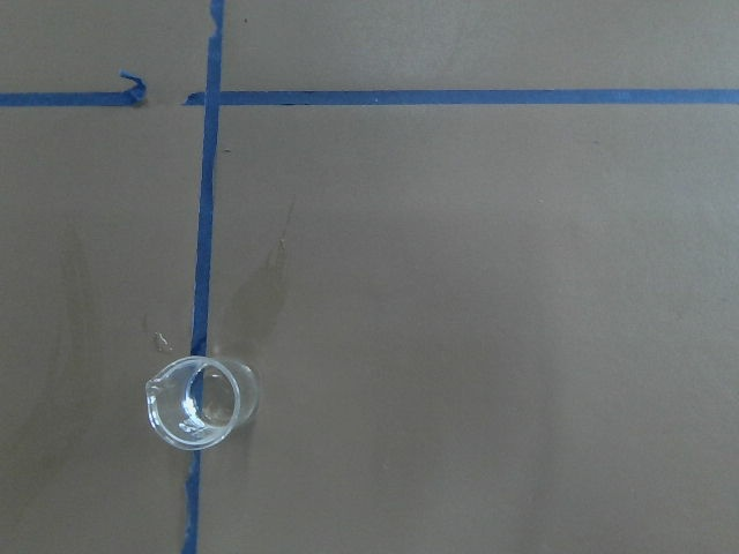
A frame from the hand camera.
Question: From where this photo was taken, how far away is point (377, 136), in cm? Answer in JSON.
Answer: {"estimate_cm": 36.3}

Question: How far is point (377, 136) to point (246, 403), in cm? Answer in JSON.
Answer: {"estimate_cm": 19.7}

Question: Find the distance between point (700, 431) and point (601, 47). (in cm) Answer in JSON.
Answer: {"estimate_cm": 26.2}

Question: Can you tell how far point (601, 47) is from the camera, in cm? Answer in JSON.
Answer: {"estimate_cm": 36.7}

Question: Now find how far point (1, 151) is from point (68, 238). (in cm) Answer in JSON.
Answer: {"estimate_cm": 8.0}

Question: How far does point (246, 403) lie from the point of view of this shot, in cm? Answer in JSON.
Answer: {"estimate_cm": 34.4}

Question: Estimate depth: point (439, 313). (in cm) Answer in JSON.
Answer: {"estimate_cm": 34.8}

